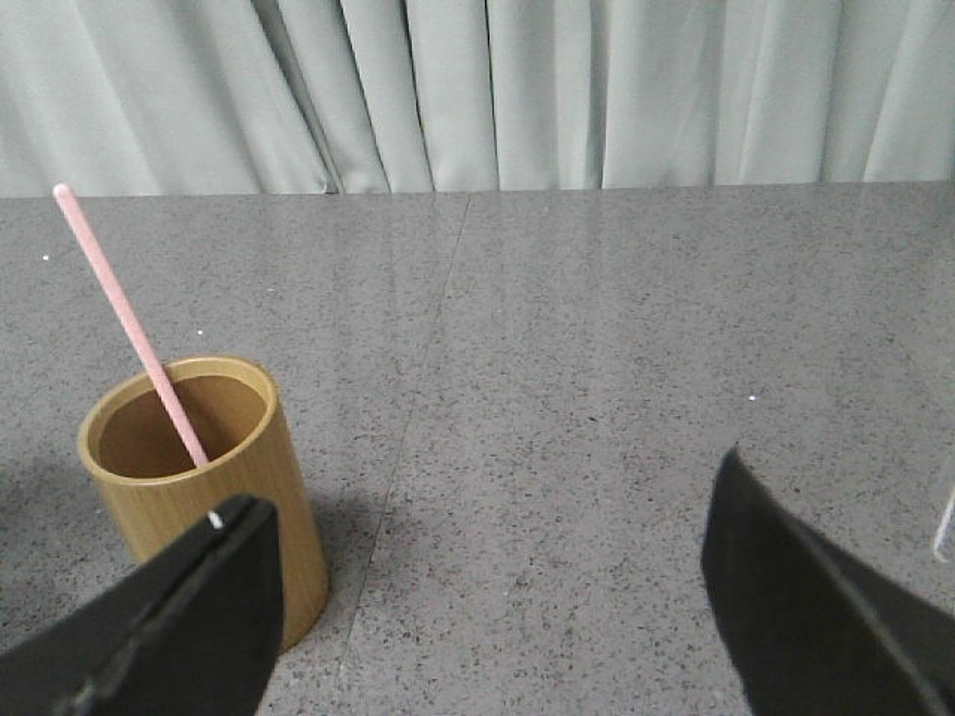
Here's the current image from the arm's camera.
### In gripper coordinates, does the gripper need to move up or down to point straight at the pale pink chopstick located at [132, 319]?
down

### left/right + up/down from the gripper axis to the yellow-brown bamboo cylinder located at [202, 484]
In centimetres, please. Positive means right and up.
[-10.9, -8.2]

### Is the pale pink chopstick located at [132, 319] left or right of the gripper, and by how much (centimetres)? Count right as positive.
-15.5

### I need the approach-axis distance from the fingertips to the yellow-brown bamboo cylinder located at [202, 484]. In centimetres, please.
15.1

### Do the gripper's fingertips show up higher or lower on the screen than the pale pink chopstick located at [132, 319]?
lower

